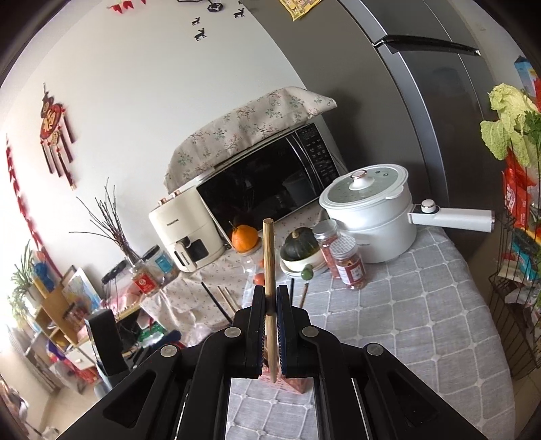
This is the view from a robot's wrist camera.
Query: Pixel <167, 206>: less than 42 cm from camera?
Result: no
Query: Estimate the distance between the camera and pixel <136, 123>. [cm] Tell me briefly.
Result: 73.0 cm from the camera.
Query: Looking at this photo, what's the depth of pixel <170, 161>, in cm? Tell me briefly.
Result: Looks like 54.2 cm.
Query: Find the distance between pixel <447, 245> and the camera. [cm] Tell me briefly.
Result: Depth: 36.2 cm.
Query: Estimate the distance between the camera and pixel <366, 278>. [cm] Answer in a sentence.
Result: The camera is 44.8 cm from pixel <366, 278>.
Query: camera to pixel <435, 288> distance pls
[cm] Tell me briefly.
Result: Depth: 30.8 cm.
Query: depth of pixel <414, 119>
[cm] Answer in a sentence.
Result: Its depth is about 38.8 cm.
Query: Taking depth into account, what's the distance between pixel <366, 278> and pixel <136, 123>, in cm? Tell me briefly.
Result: Around 111.7 cm, point to point.
